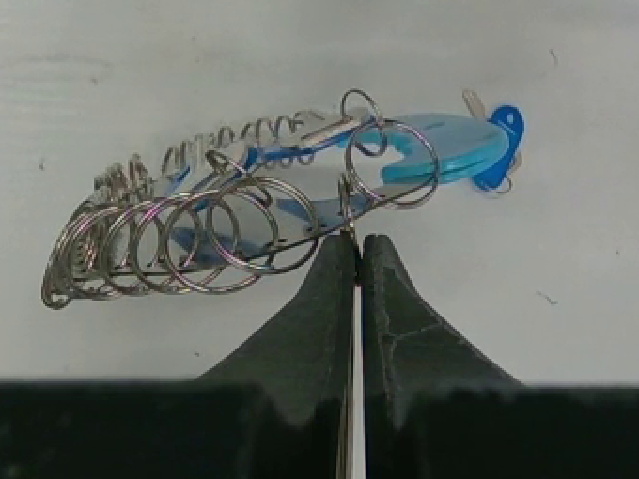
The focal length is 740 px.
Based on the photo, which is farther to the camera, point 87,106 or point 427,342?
point 87,106

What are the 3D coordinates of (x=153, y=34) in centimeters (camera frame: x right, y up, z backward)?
(-6.9, 8.6, -30.5)

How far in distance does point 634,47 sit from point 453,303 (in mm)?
187

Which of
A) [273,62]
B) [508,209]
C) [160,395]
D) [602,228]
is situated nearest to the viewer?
[160,395]

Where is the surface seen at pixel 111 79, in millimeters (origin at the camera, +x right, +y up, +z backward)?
(-85, 66, -302)

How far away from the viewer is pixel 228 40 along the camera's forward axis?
0.318 meters

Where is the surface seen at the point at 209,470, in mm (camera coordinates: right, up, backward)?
(-5, -10, -33)

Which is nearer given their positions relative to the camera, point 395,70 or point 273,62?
point 273,62

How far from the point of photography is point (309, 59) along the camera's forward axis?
1.095 feet

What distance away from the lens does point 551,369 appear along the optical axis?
42.2cm

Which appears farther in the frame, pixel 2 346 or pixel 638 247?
pixel 638 247

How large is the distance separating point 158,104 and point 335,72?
0.083 metres

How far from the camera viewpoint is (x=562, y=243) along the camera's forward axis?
412 mm

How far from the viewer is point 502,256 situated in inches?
15.58

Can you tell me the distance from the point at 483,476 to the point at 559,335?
41.2 cm

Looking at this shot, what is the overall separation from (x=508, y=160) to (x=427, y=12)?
89 mm

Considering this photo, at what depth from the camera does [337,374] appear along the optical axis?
0.083 m

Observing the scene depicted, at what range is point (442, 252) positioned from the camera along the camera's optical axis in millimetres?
380

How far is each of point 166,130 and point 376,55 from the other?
0.350 ft

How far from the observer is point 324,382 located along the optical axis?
8.0cm

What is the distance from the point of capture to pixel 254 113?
1.074 feet

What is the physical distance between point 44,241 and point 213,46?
10.6 cm

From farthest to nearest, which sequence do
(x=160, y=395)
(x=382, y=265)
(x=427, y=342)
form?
(x=382, y=265) → (x=427, y=342) → (x=160, y=395)
